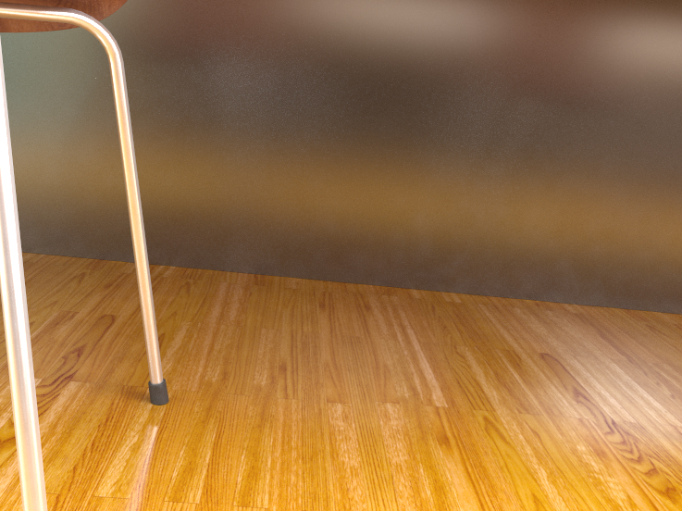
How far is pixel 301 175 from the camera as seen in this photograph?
1.34 metres

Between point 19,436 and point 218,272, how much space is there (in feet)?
3.00

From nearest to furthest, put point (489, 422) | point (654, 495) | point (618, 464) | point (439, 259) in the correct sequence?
point (654, 495), point (618, 464), point (489, 422), point (439, 259)

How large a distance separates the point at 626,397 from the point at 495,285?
45 cm

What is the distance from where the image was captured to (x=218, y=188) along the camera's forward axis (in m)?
1.33

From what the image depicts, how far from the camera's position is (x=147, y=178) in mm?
1325

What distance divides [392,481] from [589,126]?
84cm

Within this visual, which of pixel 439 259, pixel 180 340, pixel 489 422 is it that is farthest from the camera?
pixel 439 259

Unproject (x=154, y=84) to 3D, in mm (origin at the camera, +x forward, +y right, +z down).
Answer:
(1295, -294, -269)

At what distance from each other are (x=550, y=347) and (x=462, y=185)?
34 cm

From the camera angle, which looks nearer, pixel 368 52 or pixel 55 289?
pixel 55 289

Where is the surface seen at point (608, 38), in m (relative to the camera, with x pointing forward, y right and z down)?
(1.31, 0.43, -0.35)

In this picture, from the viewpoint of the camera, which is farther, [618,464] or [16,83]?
[16,83]

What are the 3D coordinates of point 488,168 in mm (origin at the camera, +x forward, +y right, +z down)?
(1348, 243, -145)

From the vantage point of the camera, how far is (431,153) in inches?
52.7

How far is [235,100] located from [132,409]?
65 centimetres

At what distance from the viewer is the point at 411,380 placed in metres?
0.94

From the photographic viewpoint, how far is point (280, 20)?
1284mm

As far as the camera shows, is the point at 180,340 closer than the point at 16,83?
Yes

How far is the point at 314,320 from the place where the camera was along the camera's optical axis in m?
1.14

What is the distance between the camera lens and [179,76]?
1.29 meters

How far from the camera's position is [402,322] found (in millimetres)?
1177

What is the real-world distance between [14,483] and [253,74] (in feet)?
2.69
